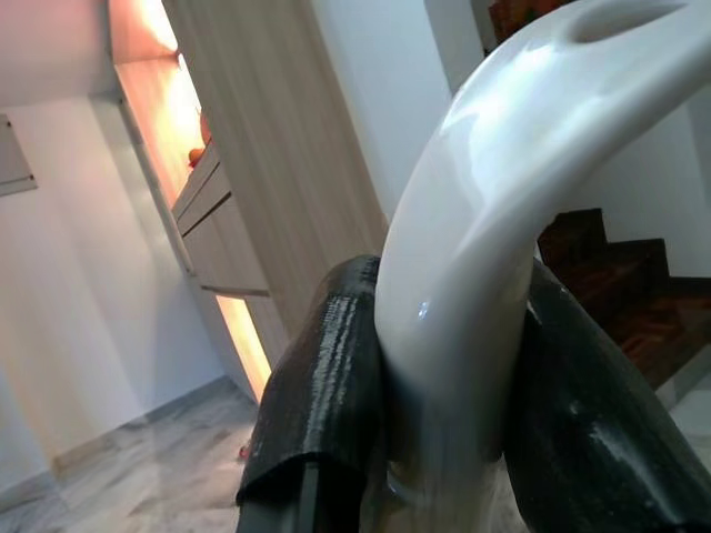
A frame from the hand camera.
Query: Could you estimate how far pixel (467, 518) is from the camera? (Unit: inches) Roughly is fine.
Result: Approximately 3in.
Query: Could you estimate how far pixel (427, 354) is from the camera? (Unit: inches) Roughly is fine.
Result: Approximately 2in.
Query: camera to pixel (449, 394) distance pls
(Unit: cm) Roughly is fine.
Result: About 6cm from the camera.
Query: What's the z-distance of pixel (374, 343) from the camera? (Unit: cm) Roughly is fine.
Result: I'd estimate 6cm.
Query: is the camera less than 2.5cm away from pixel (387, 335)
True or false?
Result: false
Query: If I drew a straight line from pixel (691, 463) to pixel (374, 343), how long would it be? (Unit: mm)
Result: They're about 47mm apart.
